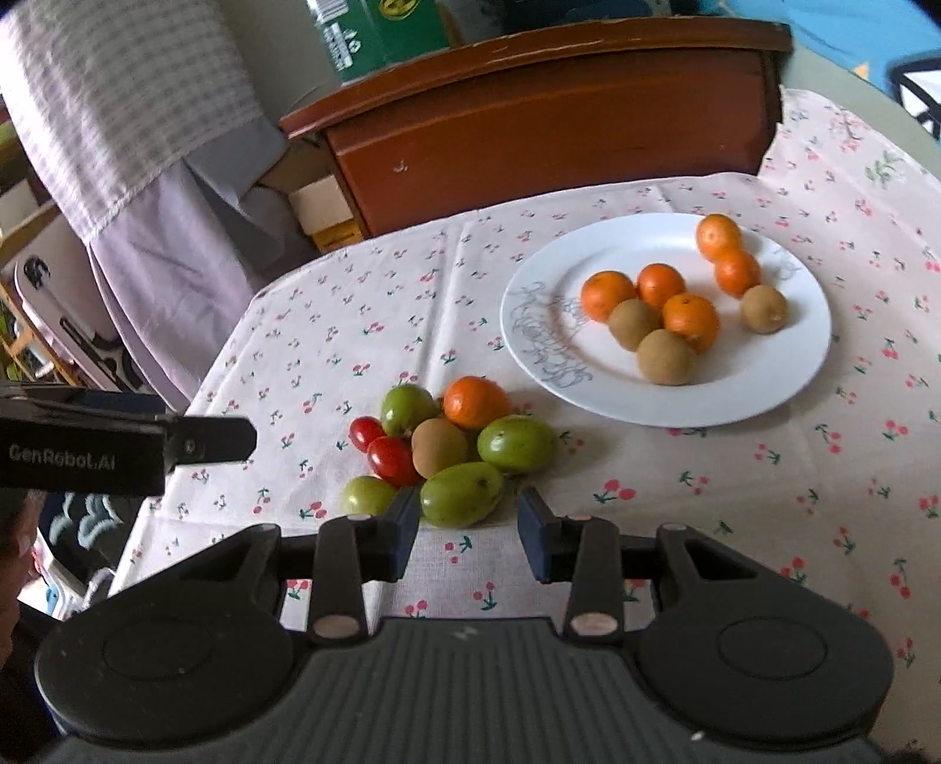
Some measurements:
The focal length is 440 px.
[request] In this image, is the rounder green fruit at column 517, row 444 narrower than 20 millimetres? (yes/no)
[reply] no
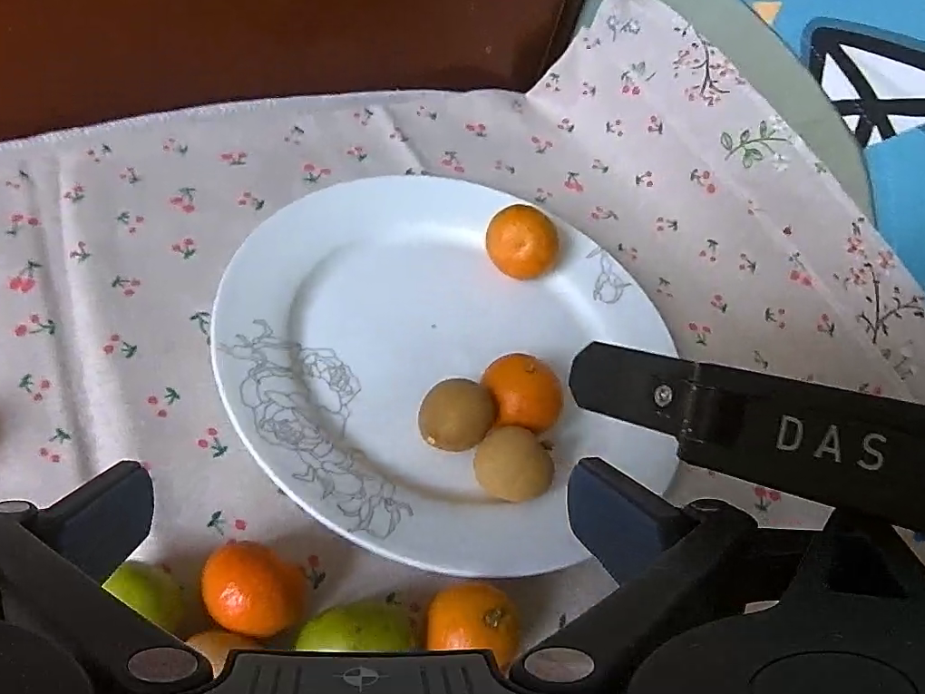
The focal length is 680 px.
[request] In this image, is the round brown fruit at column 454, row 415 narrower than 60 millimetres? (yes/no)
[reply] yes
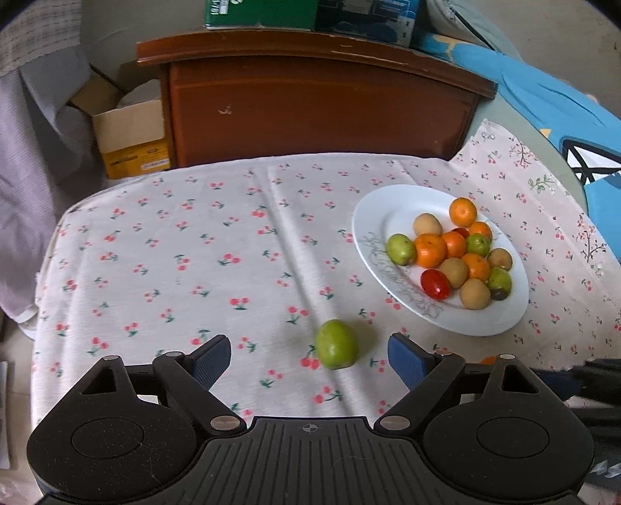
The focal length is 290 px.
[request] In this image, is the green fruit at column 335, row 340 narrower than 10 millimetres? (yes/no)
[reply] no
